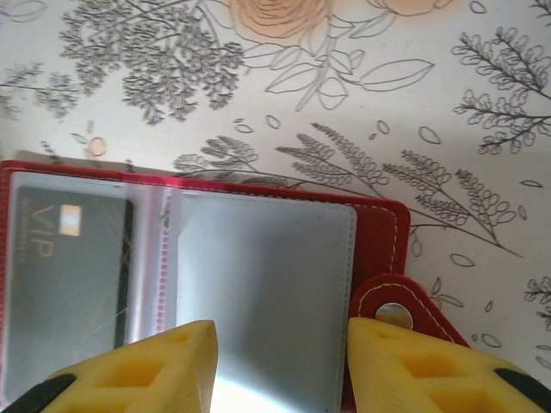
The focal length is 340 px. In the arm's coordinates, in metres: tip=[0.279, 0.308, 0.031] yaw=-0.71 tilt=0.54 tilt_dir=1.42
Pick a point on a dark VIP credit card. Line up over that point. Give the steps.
Dark VIP credit card: pixel (69, 275)
Spot straight below the gripper: (289, 325)
Error right in the image ≈ -0.087 m
Error up in the image ≈ 0.011 m
Image right, in the arm's axes = (cos(yaw), sin(yaw)) = (cos(-0.71), sin(-0.71)) = (0.758, -0.652)
Image up, in the arm's axes = (-sin(yaw), cos(yaw)) = (0.652, 0.758)
Move = error right × image right + error up × image up = -0.087 × (0.758, -0.652) + 0.011 × (0.652, 0.758) = (-0.059, 0.065) m
New position = tip + move = (0.279, 0.308) + (-0.059, 0.065) = (0.220, 0.373) m
Length of the move = √((-0.059)² + 0.065²) = 0.088 m
Already lined up (within 0.02 m)? 0.088 ≥ 0.02, so no
